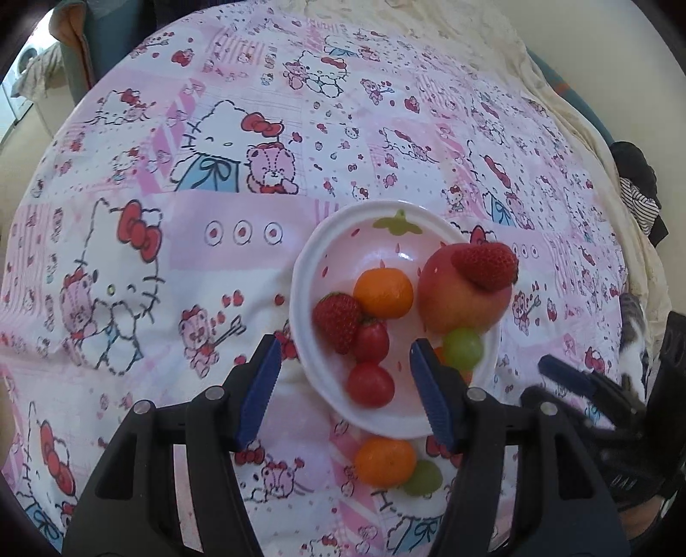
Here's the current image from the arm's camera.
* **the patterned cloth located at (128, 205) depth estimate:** 14.1 cm.
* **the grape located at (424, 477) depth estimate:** 14.6 cm.
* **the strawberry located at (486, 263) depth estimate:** 15.4 cm.
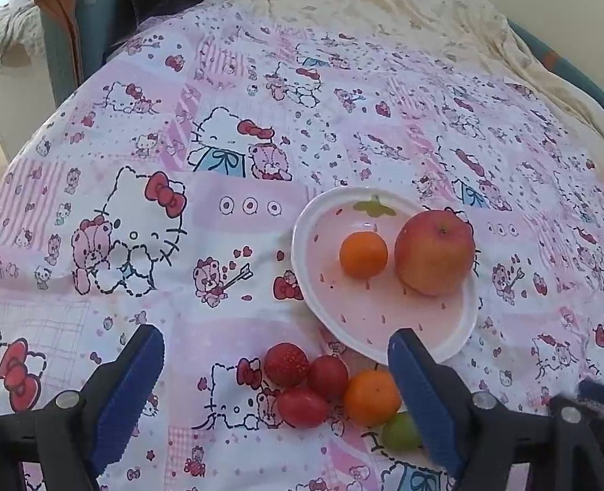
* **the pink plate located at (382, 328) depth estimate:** 28.9 cm.
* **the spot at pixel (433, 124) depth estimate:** 50.0 cm.
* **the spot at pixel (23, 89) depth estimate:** 50.5 cm.
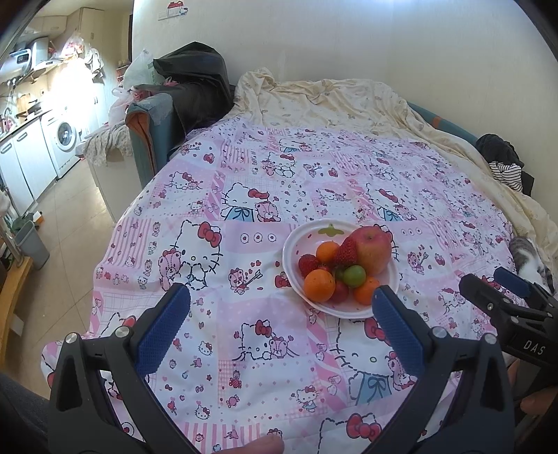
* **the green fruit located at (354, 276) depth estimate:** 28.0 cm.
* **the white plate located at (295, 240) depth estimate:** 35.5 cm.
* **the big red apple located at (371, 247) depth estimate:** 29.7 cm.
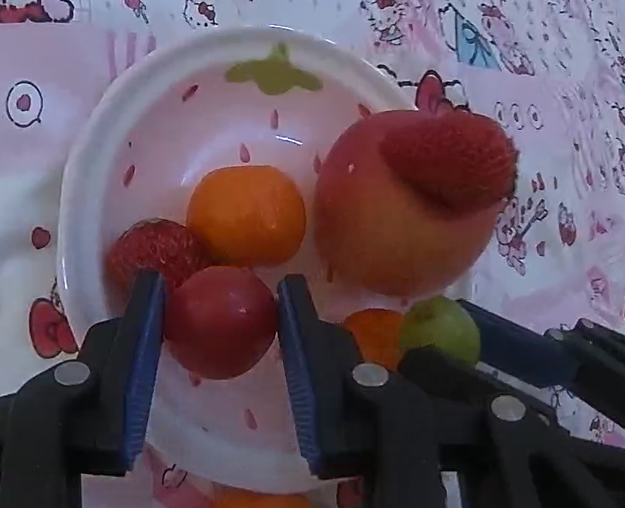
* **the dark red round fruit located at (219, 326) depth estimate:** 11.4 cm.
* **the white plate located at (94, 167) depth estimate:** 14.5 cm.
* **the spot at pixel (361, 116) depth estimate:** 22.8 cm.
